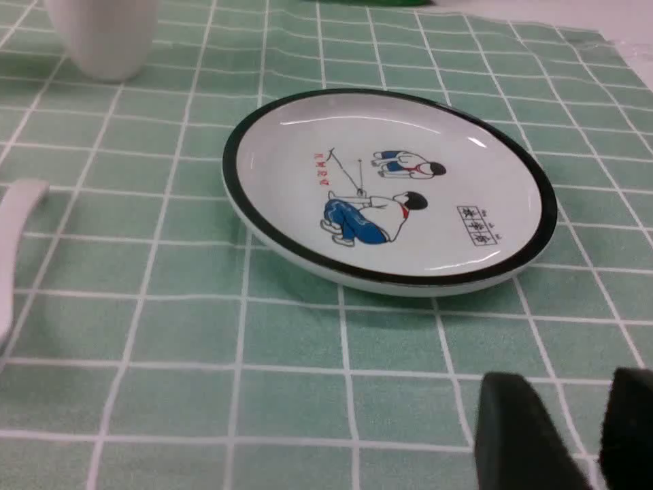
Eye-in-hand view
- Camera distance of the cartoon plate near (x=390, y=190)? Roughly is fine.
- 38 cm
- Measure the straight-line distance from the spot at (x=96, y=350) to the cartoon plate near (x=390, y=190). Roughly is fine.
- 19 cm
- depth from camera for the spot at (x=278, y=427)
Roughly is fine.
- 25 cm
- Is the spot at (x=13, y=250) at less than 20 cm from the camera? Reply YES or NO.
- NO
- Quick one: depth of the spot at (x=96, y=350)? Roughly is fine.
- 27 cm
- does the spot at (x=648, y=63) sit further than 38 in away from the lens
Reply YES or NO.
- NO
